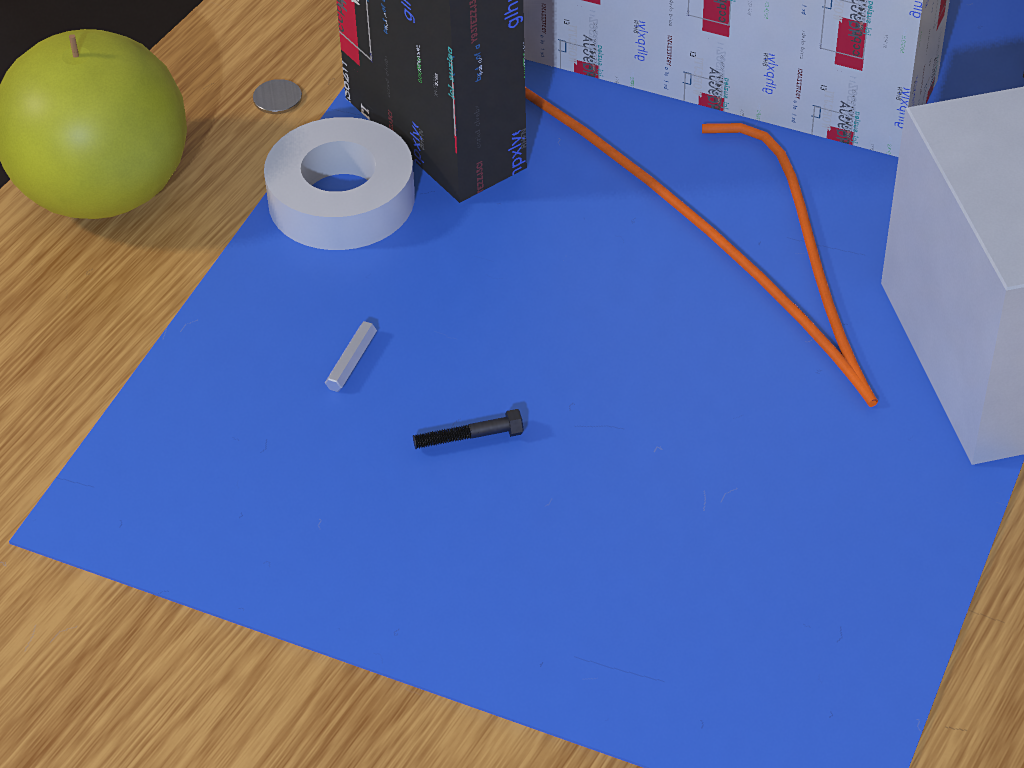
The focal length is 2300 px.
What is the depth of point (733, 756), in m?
0.797
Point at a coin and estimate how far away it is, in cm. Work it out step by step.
Location: (277, 96)
Edge pixels: (253, 96), (301, 96)
Span in the image = 301 - 253 = 48 px
Physical span ~ 2.2 cm
Distance from the camera = focal length * physical span / span in the image = 2300 * 2.2 / 48 = 105.4 cm
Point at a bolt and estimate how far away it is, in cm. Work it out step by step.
Location: (473, 430)
Edge pixels: (414, 442), (522, 421)
Span in the image = sqrt((522 - 414)**2 + (442 - 421)**2) = 110 px
Physical span ~ 4.3 cm
Distance from the camera = focal length * physical span / span in the image = 2300 * 4.3 / 110 = 89.9 cm
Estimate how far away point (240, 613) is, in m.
0.843
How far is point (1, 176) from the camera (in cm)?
236.4
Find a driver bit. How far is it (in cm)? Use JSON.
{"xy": [350, 356], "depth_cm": 92.0}
